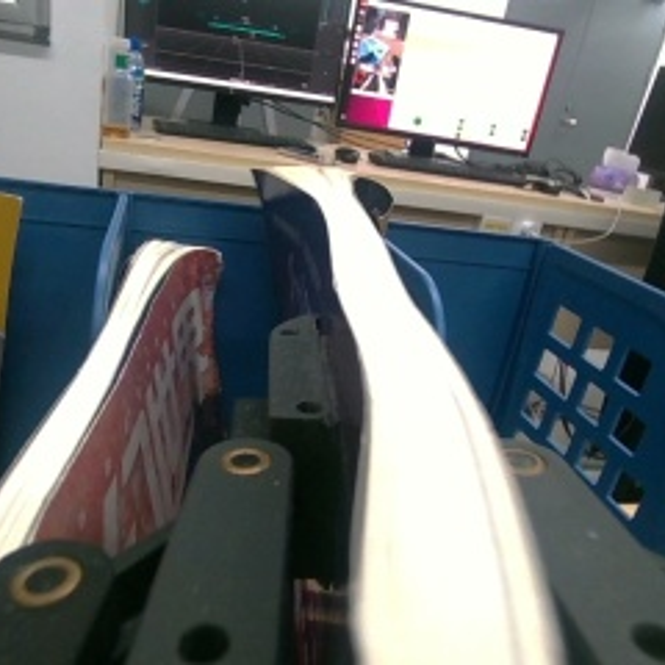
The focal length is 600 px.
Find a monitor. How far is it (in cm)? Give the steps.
Position in the image: (447, 73)
Opposite edges: (348, 66), (542, 103)
Apparent size = √((542 - 348)² + (103 - 66)²) = 197 px
Physical size ≈ 60.1 cm
Depth = focal length × physical size / apparent size = 600 × 60.1 / 197 = 183.0 cm
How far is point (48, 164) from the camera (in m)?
1.300
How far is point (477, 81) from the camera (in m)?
1.750
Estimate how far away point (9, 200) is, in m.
0.165
